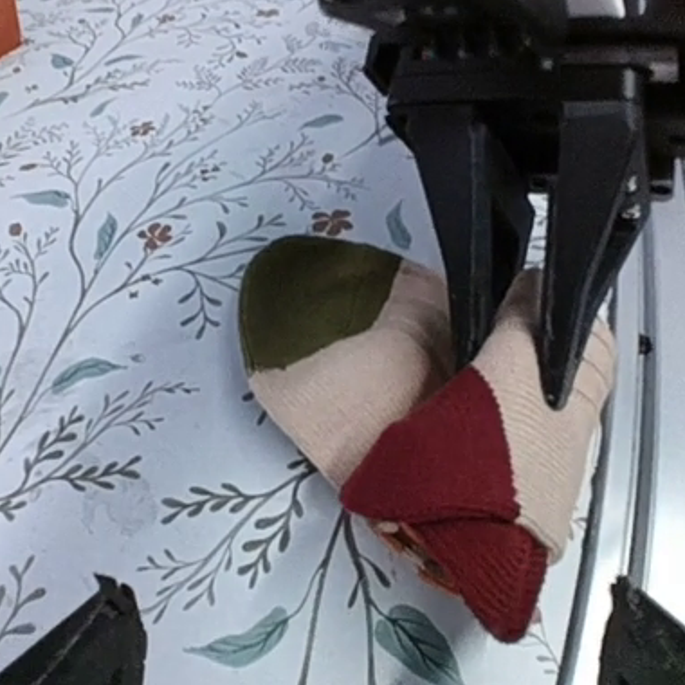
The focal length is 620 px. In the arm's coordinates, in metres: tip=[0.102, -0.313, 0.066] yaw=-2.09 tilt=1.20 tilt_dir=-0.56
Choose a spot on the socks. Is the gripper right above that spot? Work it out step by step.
Socks: pixel (374, 388)
Where the gripper would land: (344, 681)
Offset right in the image ≈ 0.005 m
Offset up in the image ≈ 0.079 m
Image right, in the arm's axes = (cos(yaw), sin(yaw)) = (cos(-2.09), sin(-2.09)) = (-0.496, -0.868)
Image up, in the arm's axes = (-sin(yaw), cos(yaw)) = (0.868, -0.496)
Move = offset right × image right + offset up × image up = 0.005 × (-0.496, -0.868) + 0.079 × (0.868, -0.496) = (0.066, -0.044) m
New position = tip + move = (0.102, -0.313) + (0.066, -0.044) = (0.168, -0.357) m
Length of the move = √(0.066² + (-0.044)²) = 0.079 m
Lined up (within 0.02 m)? 0.079 ≥ 0.02, so no
